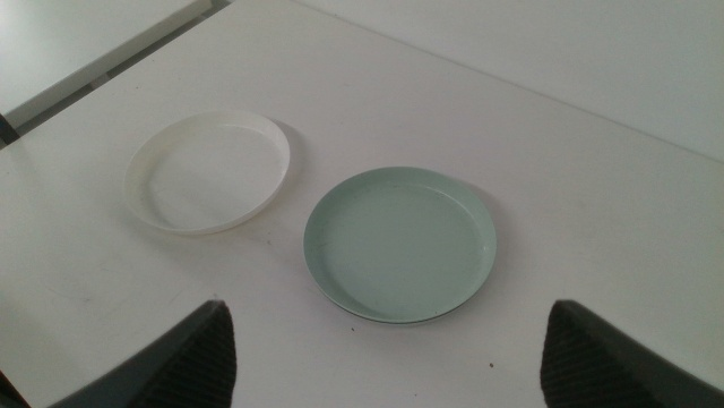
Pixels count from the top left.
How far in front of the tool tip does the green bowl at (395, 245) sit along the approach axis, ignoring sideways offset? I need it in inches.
14.5 inches
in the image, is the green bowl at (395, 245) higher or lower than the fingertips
higher
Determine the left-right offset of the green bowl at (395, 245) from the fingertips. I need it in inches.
right by 1.0 inches
